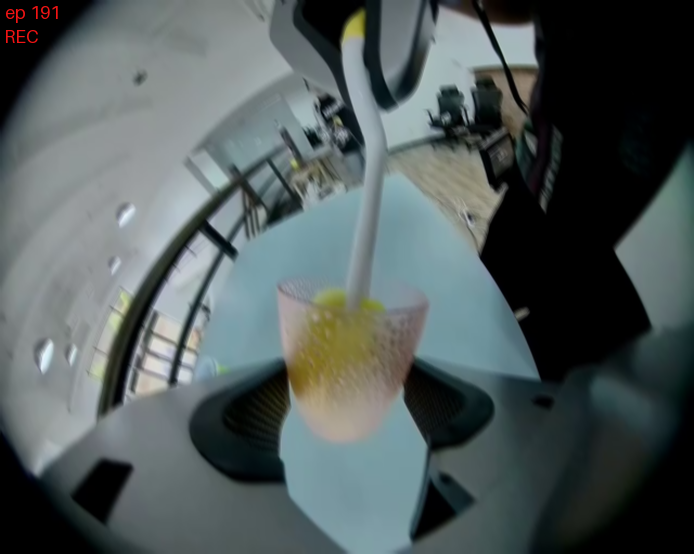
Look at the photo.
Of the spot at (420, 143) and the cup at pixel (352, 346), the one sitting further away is the spot at (420, 143).
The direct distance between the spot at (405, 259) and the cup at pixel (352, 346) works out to 304 millimetres.
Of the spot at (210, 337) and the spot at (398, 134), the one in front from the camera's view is the spot at (210, 337).
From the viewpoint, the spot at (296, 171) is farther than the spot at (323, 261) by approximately 1216 millimetres.
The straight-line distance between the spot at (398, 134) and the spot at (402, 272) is 4417 millimetres.
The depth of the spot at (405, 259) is 321 millimetres.
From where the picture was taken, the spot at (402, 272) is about 305 millimetres away.
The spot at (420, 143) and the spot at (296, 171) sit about 3466 millimetres from each other.
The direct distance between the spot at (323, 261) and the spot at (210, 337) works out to 447 millimetres.
